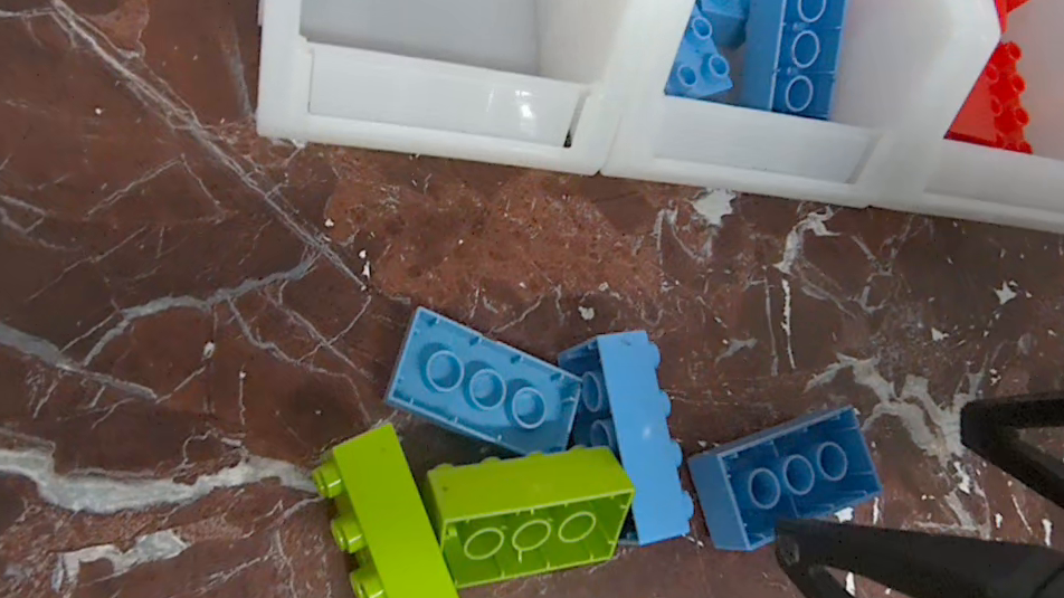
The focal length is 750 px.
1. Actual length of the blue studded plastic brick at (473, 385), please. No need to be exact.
6 cm.
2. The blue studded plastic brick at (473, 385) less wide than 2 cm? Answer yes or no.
No.
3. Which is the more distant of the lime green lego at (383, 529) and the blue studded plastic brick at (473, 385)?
The blue studded plastic brick.
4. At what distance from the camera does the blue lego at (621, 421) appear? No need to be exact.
25 cm.
